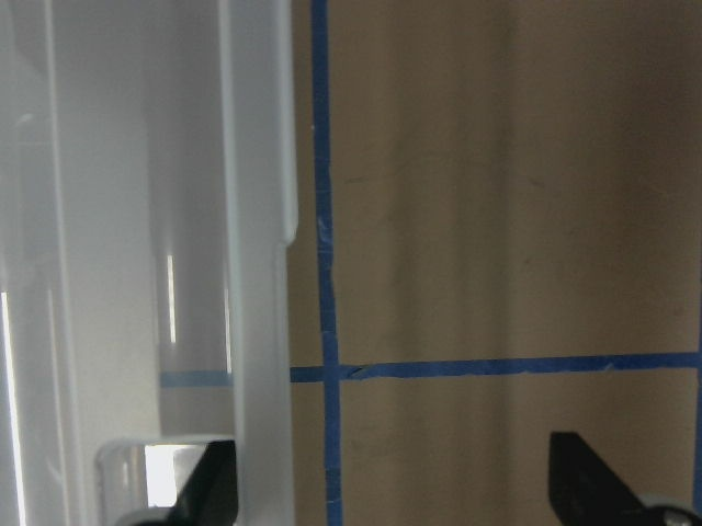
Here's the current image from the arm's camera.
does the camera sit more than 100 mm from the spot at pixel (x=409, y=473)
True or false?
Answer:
true
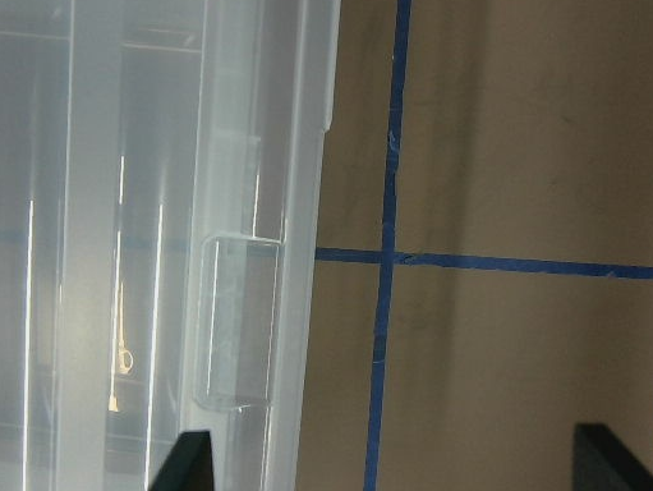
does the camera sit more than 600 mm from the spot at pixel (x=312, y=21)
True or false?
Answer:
false
